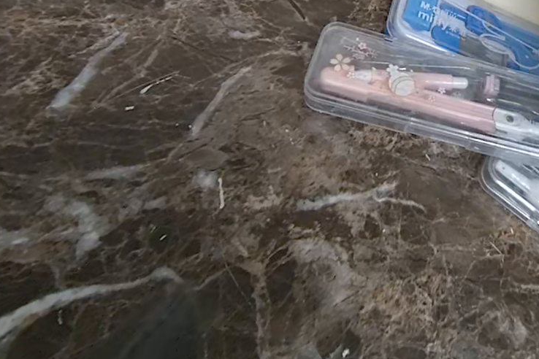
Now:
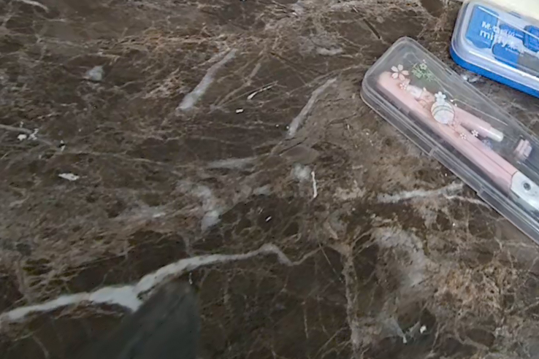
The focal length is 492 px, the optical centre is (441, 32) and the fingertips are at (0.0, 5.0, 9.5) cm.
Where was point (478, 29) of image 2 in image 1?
[416, 9]
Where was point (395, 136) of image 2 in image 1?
[323, 132]
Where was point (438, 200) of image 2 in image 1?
[367, 203]
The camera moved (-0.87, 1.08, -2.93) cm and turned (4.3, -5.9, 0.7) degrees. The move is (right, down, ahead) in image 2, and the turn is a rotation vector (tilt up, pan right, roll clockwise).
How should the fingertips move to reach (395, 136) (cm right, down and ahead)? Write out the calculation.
In image 1: (323, 132)
Lens distortion: small
Without the rotation = (323, 132) rotated by (-4.3, 5.9, -0.7) degrees = (375, 170)
Shift in y = 170 - 136 = 34 px
Pixels from centre = 170 - 32 = 138 px
Depth = (focal length * move down - pixels from centre * move ahead) / shift = (492 * 1.08 - 138 * (-2.93)) / 34 = (531.36 - (-404.34)) / 34 = 935.7 / 34 = 27.5 cm
Right of the camera ~ -2.6 cm
Down from the camera ~ 5.5 cm
From the fingertips = (right, down, depth) - fingertips = (-2.6, 5.5, 27.5) - (0.0, 5.0, 9.5) = (-2.6, 0.5, 18.0) cm
Between the fingers? no
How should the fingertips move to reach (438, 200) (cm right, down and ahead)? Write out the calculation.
In image 1: (367, 203)
Lens distortion: small
Without the rotation = (367, 203) rotated by (-4.3, 5.9, -0.7) degrees = (419, 244)
Shift in y = 244 - 200 = 44 px
Pixels from centre = 244 - 32 = 212 px
Depth = (focal length * move down - pixels from centre * move ahead) / shift = (492 * 1.08 - 212 * (-2.93)) / 44 = (531.36 - (-621.16)) / 44 = 1152.52 / 44 = 26.2 cm
Right of the camera ~ -0.2 cm
Down from the camera ~ 8.3 cm
From the fingertips = (right, down, depth) - fingertips = (-0.2, 8.3, 26.2) - (0.0, 5.0, 9.5) = (-0.2, 3.3, 16.7) cm
Between the fingers? no
